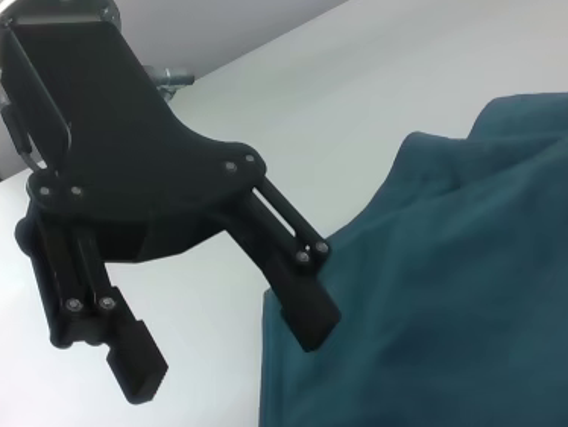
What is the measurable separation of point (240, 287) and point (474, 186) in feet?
0.453

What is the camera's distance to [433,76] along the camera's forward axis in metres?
0.618

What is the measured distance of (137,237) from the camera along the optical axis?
285 millimetres

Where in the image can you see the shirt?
(521, 359)

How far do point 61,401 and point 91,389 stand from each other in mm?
19

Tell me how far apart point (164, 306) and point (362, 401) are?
0.515 ft

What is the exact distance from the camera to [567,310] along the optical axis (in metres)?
0.412

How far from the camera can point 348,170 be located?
1.865ft

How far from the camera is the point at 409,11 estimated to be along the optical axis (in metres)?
0.708

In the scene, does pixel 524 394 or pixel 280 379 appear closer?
pixel 524 394

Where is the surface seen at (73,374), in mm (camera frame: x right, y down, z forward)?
(-118, 91, 509)

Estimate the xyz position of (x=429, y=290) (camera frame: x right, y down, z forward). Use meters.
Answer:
(0.070, 0.037, 0.448)

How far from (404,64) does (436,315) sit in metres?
0.258

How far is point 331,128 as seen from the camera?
0.615 metres

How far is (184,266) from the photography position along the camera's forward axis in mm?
553

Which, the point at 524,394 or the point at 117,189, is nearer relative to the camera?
the point at 117,189

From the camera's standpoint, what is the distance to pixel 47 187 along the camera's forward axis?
0.908 ft

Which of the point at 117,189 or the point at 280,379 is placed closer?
the point at 117,189
